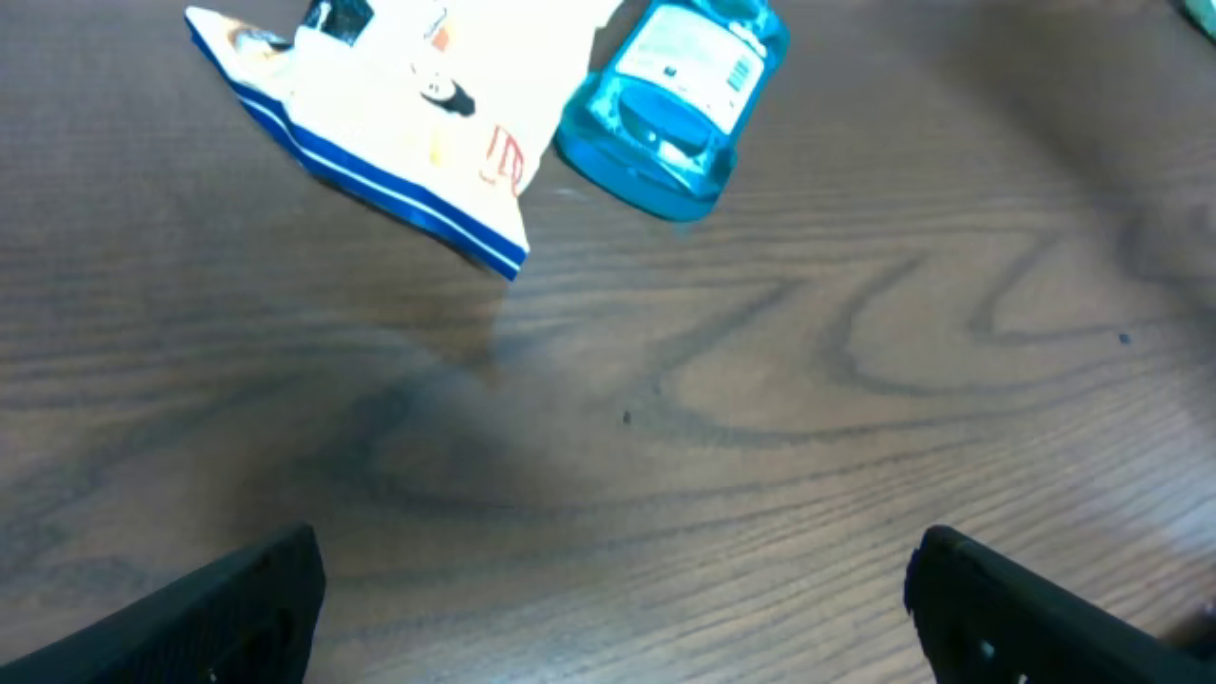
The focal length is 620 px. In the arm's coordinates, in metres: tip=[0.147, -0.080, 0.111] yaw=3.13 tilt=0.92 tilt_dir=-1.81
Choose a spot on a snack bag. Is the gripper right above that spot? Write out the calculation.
Snack bag: pixel (411, 94)
Where the gripper would land: (502, 596)
Error right in the picture ≈ -0.051 m
Error up in the picture ≈ 0.151 m
Picture right, in the arm's axes = (cos(yaw), sin(yaw)) = (cos(3.13), sin(3.13)) = (-1.000, 0.012)
Picture up, in the arm's axes = (-sin(yaw), cos(yaw)) = (-0.012, -1.000)
Move = error right × picture right + error up × picture up = -0.051 × (-1.000, 0.012) + 0.151 × (-0.012, -1.000) = (0.049, -0.152) m
Target = tip + move = (0.147, -0.080) + (0.049, -0.152) = (0.196, -0.232) m
Length of the move = √(0.049² + (-0.152)²) = 0.160 m
Lined up (within 0.02 m)? 0.160 ≥ 0.02, so no
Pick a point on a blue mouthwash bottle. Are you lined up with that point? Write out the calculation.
Blue mouthwash bottle: pixel (656, 114)
Where the gripper would land: (502, 596)
Error right in the picture ≈ 0.044 m
Error up in the picture ≈ 0.188 m
Picture right, in the arm's axes = (cos(yaw), sin(yaw)) = (cos(3.13), sin(3.13)) = (-1.000, 0.012)
Picture up, in the arm's axes = (-sin(yaw), cos(yaw)) = (-0.012, -1.000)
Move = error right × picture right + error up × picture up = 0.044 × (-1.000, 0.012) + 0.188 × (-0.012, -1.000) = (-0.046, -0.187) m
Target = tip + move = (0.147, -0.080) + (-0.046, -0.187) = (0.101, -0.267) m
Length of the move = √((-0.046)² + (-0.187)²) = 0.193 m
Lined up (within 0.02 m)? 0.193 ≥ 0.02, so no
